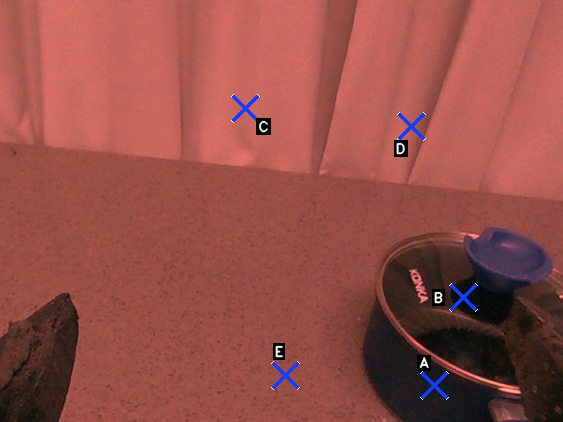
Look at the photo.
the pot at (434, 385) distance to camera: 14.1 inches
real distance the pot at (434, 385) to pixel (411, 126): 16.5 inches
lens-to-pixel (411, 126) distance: 27.6 inches
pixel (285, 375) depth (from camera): 16.7 inches
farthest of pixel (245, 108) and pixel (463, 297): Pixel (245, 108)
